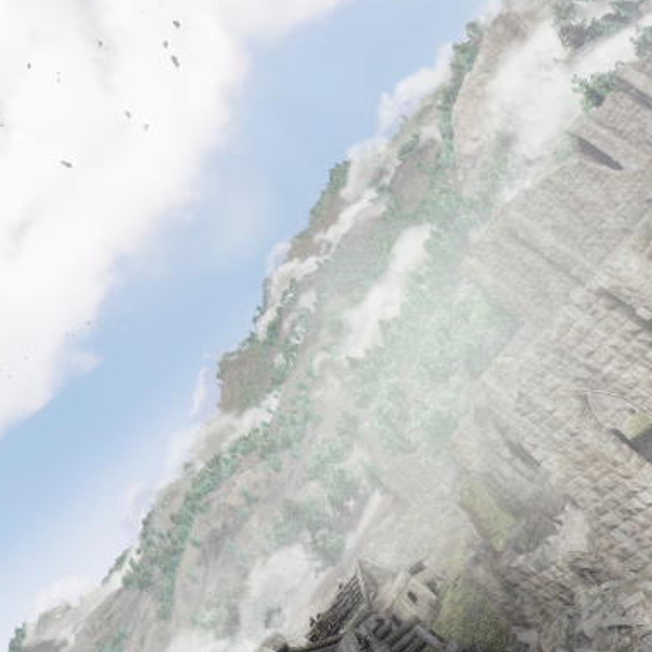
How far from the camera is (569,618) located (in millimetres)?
22773

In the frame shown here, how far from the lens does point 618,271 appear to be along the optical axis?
53.1 feet

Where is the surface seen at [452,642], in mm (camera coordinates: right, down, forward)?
(4950, 12347, 24597)

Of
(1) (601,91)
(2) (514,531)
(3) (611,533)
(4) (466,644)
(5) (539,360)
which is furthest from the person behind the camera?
(1) (601,91)

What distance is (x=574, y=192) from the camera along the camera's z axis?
3500 cm

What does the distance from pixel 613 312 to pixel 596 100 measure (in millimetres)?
36860

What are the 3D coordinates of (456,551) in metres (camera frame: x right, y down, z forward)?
(11.07, 18.94, 52.17)

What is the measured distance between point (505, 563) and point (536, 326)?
61.7ft

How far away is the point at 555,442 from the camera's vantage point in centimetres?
2031

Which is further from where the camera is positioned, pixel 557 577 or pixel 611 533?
pixel 557 577

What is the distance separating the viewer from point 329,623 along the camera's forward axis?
51926mm

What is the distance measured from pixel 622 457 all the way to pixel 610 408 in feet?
36.9

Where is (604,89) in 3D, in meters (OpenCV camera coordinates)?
(23.06, -19.96, 44.98)

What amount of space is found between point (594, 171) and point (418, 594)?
116ft

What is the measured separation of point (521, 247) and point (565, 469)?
2140cm

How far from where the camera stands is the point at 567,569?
884 inches

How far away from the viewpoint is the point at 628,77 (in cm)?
3781

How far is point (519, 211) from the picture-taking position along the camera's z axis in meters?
37.4

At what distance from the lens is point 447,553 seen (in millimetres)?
57660

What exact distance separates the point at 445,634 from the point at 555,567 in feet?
49.2

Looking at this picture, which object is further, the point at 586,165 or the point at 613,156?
the point at 613,156

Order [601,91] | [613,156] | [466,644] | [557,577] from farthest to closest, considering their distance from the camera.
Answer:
[601,91], [613,156], [466,644], [557,577]
